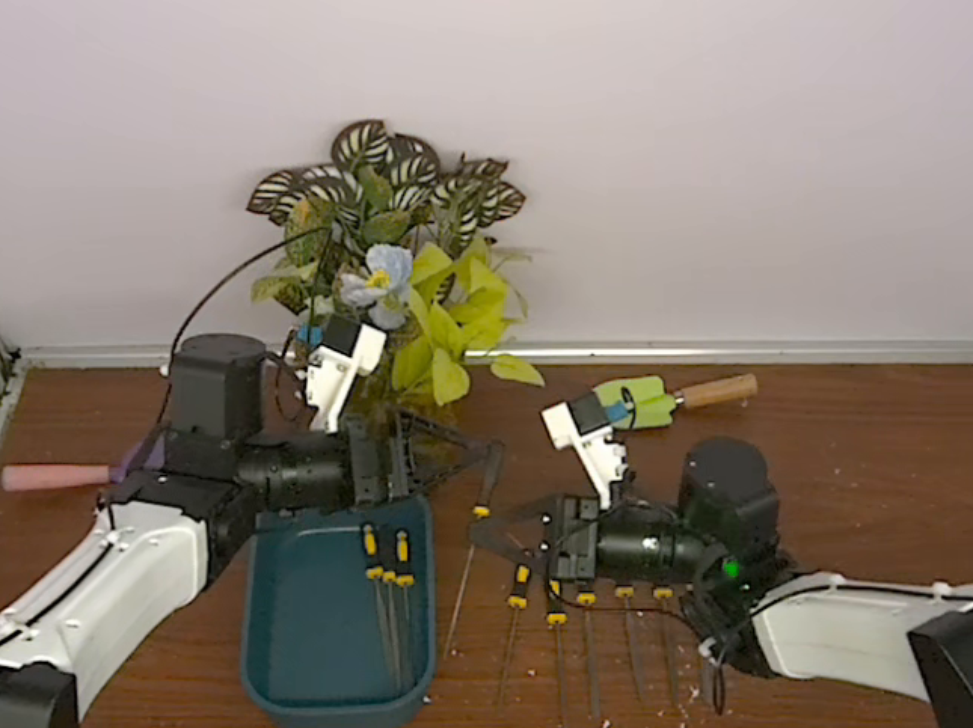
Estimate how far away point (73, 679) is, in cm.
49.6
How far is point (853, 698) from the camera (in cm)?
96.5
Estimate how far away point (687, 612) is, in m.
0.784
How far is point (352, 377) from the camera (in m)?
0.807
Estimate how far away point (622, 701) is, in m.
0.973
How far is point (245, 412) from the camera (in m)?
0.742
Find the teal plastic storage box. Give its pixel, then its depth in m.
(331, 653), 0.998 m
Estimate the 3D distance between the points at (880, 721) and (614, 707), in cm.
23.5
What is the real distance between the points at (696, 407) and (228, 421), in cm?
61.5
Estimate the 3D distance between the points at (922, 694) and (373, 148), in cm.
68.2
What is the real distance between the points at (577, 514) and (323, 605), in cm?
31.1
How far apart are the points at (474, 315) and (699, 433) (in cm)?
33.4
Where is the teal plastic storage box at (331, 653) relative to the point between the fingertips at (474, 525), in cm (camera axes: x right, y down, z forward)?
-12.8, 12.6, 14.1
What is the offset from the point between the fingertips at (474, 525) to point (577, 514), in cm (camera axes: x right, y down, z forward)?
7.7, -1.0, -3.0
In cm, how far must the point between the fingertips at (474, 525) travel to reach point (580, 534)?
9.6
